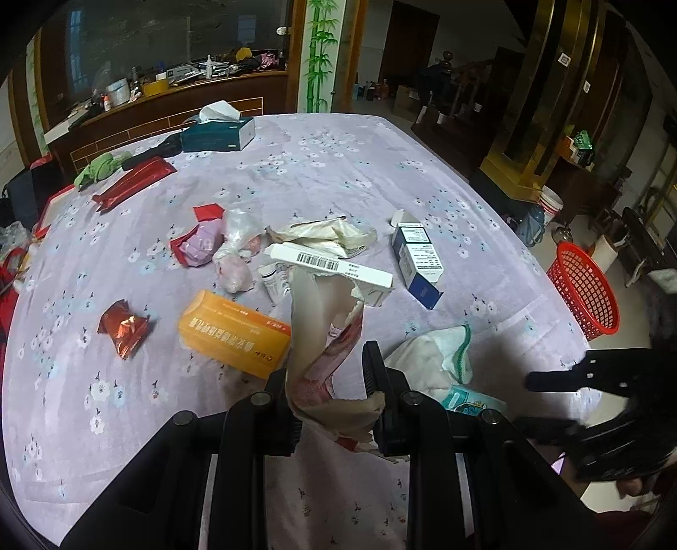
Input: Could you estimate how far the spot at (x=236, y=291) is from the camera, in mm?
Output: 257 mm
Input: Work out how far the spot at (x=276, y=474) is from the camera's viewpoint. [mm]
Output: 155 mm
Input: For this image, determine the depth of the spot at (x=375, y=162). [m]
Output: 0.471 m
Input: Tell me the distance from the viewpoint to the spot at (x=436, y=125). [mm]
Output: 2691 mm
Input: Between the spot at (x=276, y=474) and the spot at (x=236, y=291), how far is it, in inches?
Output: 7.1 in
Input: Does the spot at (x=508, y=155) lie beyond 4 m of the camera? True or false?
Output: false
